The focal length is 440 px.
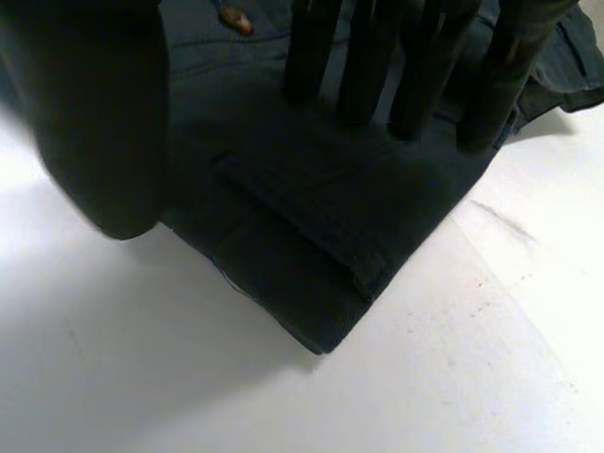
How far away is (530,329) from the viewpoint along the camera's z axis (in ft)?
0.59

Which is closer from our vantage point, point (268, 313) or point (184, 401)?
point (184, 401)

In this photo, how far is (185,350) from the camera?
0.11 metres

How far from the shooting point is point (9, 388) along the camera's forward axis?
0.300 feet

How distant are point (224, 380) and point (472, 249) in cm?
12.9

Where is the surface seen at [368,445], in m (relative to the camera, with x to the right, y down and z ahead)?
(0.018, 0.059, 0.120)

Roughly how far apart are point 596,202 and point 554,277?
0.380 feet

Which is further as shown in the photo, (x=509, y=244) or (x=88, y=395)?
(x=509, y=244)

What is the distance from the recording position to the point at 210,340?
4.56 inches

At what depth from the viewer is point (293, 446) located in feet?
0.36

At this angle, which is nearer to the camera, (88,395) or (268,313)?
(88,395)

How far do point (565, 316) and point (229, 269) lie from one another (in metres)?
0.16

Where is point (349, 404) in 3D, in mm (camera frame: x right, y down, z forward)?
(13, 50, 124)

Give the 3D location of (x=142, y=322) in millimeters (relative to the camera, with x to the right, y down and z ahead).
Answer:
(-40, 24, 110)

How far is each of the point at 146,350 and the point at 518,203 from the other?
208mm

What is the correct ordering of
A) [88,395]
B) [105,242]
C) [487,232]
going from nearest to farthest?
1. [88,395]
2. [105,242]
3. [487,232]

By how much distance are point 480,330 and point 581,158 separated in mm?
230

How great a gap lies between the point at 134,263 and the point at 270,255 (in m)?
0.04

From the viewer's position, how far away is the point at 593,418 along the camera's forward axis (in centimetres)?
16.8

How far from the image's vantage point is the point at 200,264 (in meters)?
0.13

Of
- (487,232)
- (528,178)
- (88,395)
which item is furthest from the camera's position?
(528,178)

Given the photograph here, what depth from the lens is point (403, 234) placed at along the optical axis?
17.0 cm

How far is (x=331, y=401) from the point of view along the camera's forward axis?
0.12 metres
